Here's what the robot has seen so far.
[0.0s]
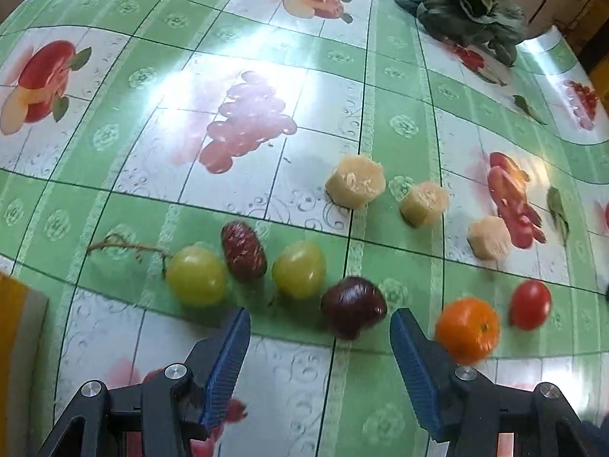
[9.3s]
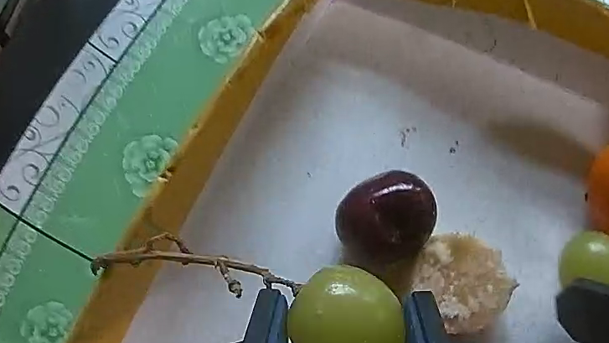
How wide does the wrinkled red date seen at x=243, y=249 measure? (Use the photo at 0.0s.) Approx. 1.8 centimetres.
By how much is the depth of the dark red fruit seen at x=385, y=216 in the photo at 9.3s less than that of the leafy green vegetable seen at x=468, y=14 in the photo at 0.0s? 10.2 centimetres.
